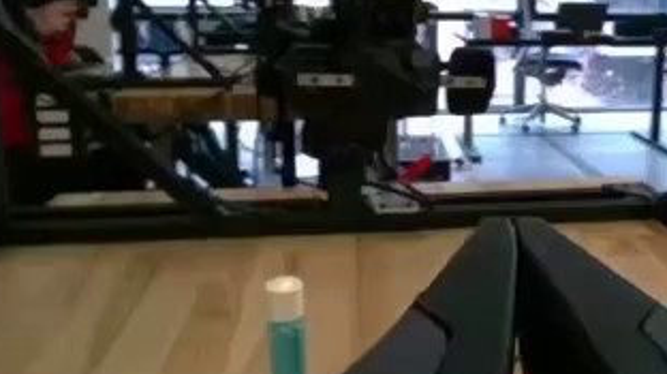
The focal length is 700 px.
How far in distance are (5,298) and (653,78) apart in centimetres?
435.8

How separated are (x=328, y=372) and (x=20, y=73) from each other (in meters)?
0.458

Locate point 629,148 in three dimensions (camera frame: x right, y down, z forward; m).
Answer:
(1.748, -0.222, 3.896)

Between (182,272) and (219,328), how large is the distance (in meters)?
0.129

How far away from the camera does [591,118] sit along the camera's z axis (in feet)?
14.267

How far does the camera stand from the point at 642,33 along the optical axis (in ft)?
12.783

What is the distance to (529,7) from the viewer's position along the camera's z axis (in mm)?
4325

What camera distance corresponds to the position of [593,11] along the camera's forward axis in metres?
3.788

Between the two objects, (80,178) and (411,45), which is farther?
(80,178)

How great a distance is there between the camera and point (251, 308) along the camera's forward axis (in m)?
0.609

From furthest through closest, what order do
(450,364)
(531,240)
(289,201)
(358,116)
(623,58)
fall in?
(623,58), (289,201), (358,116), (531,240), (450,364)

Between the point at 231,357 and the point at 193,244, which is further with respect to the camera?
the point at 193,244

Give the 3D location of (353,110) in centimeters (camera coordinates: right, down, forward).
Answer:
(1.8, -6.4, 58.3)

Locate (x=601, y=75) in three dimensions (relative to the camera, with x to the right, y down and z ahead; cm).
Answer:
(173.2, -71.6, 426.3)

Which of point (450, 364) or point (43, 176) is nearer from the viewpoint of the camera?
point (450, 364)

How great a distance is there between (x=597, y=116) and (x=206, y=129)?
3164mm

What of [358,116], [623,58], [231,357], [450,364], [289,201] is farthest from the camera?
[623,58]

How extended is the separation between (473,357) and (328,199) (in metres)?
0.737

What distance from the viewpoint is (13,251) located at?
2.515ft

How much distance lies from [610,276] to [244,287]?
0.588 metres

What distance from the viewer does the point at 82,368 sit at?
1.747 ft

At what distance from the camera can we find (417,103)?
1.872ft

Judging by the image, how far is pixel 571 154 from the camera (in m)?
3.751
